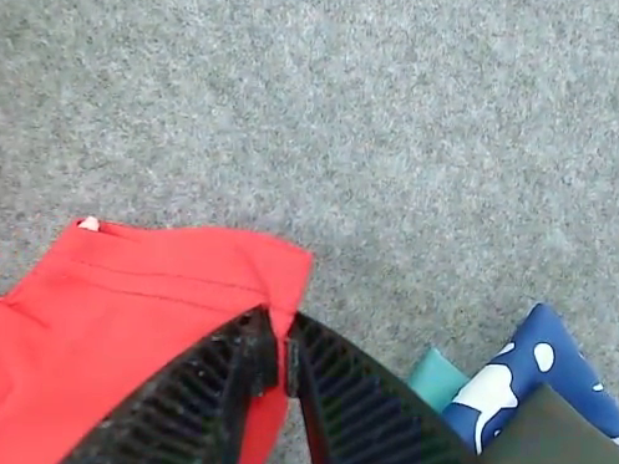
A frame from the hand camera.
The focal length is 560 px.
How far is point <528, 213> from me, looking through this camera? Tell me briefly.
Close to 0.239 m.

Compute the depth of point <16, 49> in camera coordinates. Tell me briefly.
That's 0.193 m.

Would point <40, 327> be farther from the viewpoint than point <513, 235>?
No

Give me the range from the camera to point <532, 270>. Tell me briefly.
Its depth is about 0.239 m.

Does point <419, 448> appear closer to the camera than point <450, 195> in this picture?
Yes

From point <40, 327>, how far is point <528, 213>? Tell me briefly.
I'd say 0.190 m.

